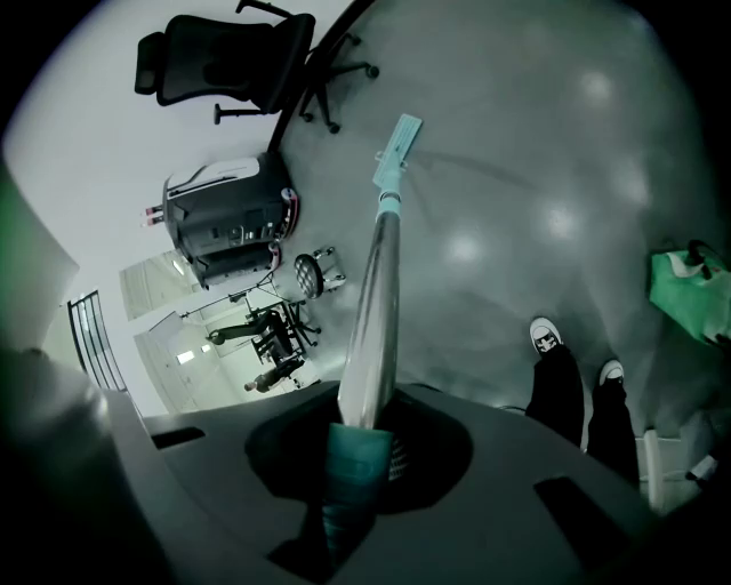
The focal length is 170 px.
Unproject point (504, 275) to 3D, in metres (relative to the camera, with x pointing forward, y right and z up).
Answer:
(0.550, 0.524, 0.063)

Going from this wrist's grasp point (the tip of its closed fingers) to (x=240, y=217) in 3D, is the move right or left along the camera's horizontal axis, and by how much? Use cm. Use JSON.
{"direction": "left", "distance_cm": 95.1}

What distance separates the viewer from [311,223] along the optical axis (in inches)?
51.41

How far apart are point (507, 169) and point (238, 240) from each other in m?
1.826

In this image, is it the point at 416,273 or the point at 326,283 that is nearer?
the point at 416,273

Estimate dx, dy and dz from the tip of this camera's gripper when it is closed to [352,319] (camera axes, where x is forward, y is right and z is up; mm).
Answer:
(1260, -105, -162)

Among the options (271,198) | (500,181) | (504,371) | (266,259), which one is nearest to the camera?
(500,181)

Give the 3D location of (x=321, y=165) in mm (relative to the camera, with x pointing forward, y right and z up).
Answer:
(996, -305, 869)

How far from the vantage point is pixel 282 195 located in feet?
4.058

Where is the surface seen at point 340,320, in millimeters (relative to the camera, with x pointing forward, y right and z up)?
(1507, -225, -248)

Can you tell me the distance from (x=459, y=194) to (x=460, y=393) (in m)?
1.041

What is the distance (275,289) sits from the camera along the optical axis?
8.842 feet

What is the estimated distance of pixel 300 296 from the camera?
6.504ft

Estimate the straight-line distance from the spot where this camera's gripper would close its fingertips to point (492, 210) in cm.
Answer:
70.2

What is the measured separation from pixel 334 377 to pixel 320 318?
1055mm

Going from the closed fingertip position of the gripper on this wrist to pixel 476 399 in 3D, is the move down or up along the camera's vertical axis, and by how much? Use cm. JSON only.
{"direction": "down", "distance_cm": 55.6}

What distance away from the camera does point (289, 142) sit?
1.147 meters

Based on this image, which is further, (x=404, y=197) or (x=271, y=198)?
(x=271, y=198)

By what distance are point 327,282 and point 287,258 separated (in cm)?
96.7

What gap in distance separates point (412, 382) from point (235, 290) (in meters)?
2.288

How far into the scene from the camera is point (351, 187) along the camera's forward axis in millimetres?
906

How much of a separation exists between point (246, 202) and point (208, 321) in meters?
7.489

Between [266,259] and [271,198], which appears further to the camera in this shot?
[266,259]

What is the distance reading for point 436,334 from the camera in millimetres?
861

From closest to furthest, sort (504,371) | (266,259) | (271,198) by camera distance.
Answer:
(504,371) → (271,198) → (266,259)

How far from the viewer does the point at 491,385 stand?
0.706m

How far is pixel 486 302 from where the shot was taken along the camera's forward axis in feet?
2.074
